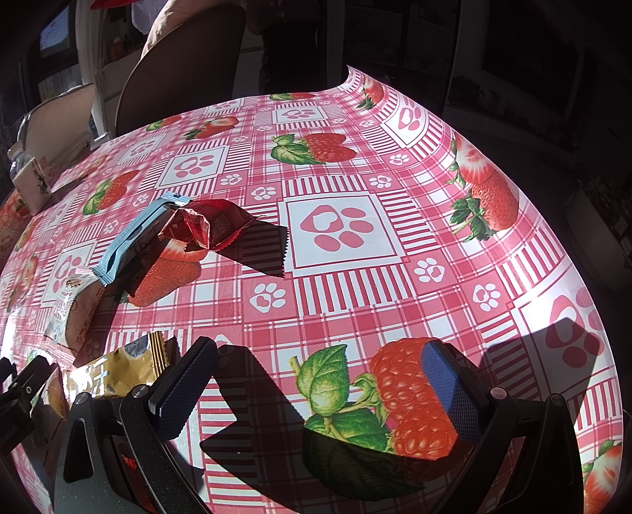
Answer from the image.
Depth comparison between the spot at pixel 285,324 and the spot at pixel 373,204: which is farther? The spot at pixel 373,204.
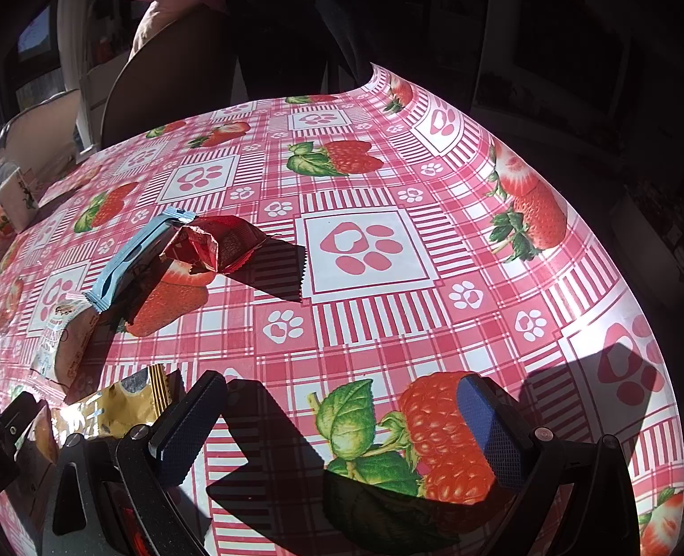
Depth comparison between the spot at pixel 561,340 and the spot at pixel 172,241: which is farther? The spot at pixel 172,241.
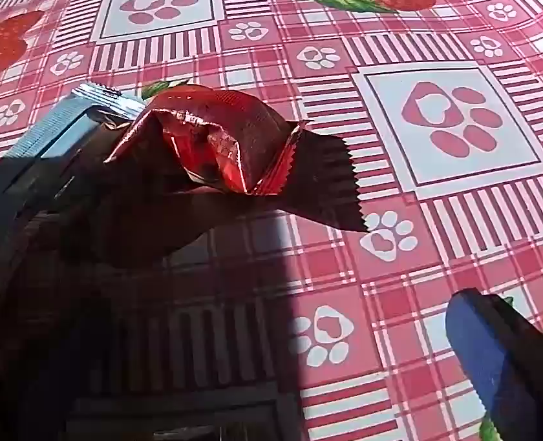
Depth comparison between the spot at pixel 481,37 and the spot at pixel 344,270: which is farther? The spot at pixel 481,37.
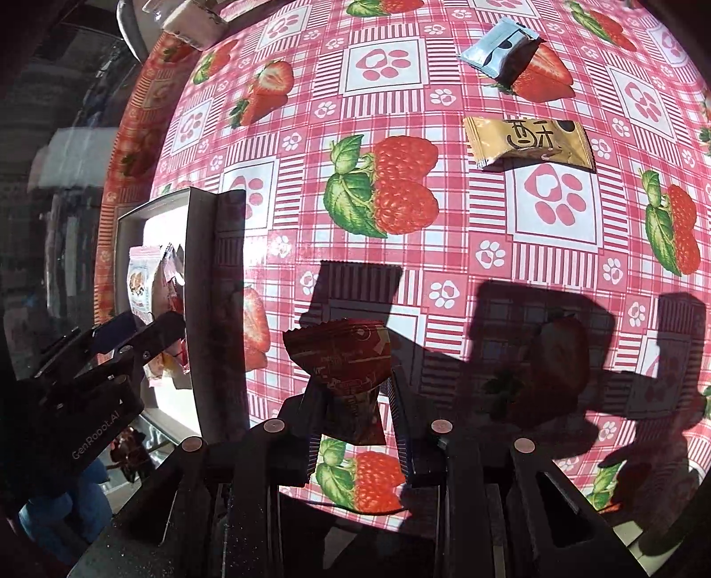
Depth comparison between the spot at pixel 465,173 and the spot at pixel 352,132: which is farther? The spot at pixel 352,132.
